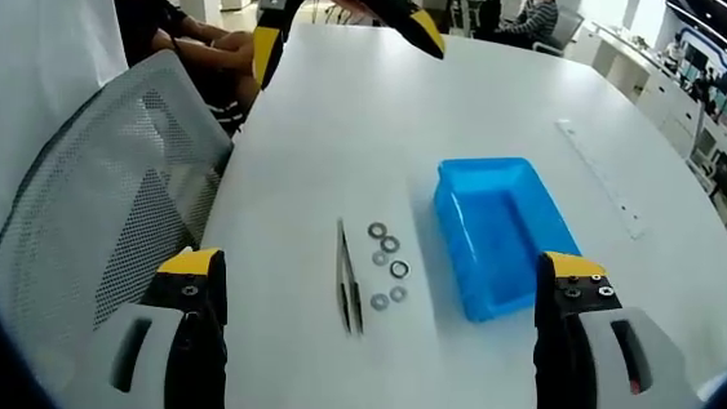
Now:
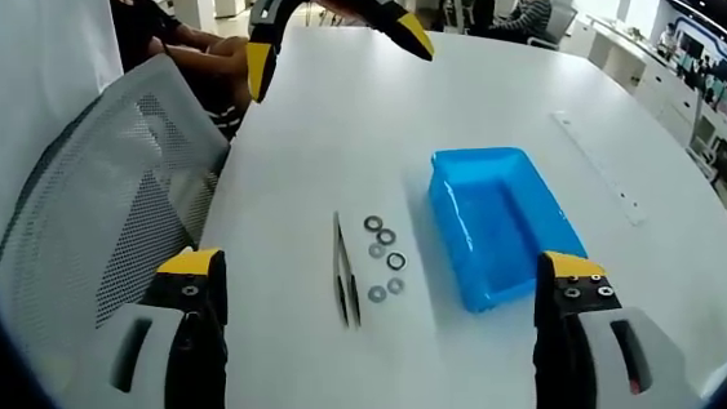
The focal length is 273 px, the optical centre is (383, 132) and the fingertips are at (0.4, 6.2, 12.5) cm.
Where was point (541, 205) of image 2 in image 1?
[545, 216]
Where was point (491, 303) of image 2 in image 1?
[492, 314]
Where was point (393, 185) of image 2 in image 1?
[397, 192]
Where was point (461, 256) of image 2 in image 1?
[465, 266]
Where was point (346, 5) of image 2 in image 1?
out of view
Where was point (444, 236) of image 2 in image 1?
[449, 246]
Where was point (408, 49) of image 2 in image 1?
[420, 46]
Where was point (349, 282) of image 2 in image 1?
[352, 289]
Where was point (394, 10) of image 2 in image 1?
[407, 6]
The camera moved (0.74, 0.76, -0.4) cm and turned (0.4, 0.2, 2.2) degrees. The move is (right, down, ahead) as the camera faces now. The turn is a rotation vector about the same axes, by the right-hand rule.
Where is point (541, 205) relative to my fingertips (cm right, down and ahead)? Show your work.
Same point in image 1: (545, 216)
Lens distortion: too large to triangulate
Depth ≈ 25.6 cm
Right of the camera ≈ 17.3 cm
Down from the camera ≈ 8.0 cm
Offset = (right, down, depth) - fingertips = (17.3, 8.0, 25.6) - (0.4, 6.2, 12.5) = (16.9, 1.8, 13.1) cm
Would the fingertips close on that exact spot? no
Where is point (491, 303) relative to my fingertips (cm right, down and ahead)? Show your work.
Same point in image 1: (492, 314)
Lens distortion: too large to triangulate
Depth ≈ 16.1 cm
Right of the camera ≈ 7.9 cm
Down from the camera ≈ 12.6 cm
Offset = (right, down, depth) - fingertips = (7.9, 12.6, 16.1) - (0.4, 6.2, 12.5) = (7.5, 6.4, 3.6) cm
Would the fingertips close on that exact spot? no
